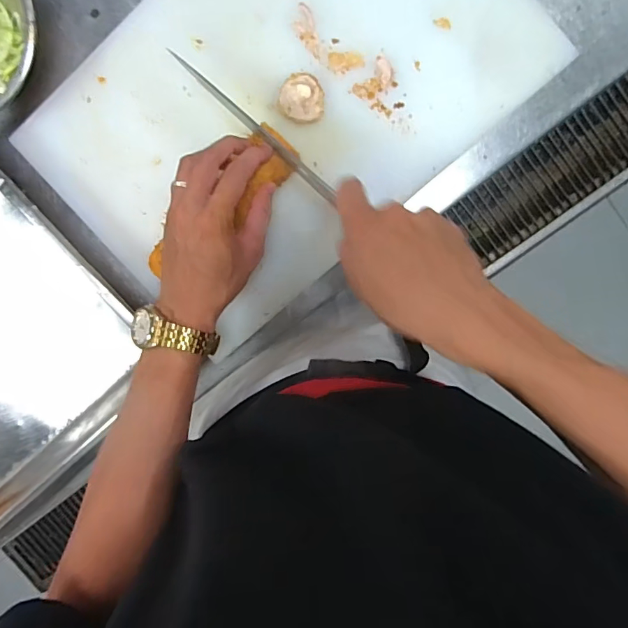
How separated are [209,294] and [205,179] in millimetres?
95

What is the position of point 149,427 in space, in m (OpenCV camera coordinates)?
(-0.131, 0.086, 0.375)

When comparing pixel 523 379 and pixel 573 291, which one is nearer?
pixel 523 379

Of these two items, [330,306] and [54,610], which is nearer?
[54,610]

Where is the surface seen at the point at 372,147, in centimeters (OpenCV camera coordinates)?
(5.5, -16.3, 44.2)

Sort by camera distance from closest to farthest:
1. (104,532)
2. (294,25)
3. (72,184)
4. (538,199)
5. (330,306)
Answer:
1. (104,532)
2. (294,25)
3. (72,184)
4. (330,306)
5. (538,199)

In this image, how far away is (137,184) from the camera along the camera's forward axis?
0.46 m

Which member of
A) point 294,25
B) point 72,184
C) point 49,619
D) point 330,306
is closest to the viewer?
point 49,619

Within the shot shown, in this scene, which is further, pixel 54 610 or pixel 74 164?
pixel 74 164

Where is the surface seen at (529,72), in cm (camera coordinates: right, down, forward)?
(19.7, -22.4, 42.0)

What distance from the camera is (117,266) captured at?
49.7 cm

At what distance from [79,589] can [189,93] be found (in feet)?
1.36

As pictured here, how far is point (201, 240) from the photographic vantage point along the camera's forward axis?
362 millimetres

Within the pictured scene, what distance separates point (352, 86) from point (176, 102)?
17.2 cm

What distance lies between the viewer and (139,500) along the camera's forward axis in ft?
1.18

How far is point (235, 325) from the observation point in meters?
0.49

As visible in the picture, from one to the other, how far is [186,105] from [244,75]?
0.06 metres

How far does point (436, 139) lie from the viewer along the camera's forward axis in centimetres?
43.9

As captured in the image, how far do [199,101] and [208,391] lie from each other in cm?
29.7

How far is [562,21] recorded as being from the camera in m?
0.42

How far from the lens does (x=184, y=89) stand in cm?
43.3

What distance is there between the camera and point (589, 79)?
440 millimetres

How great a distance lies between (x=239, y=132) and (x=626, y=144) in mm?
1320
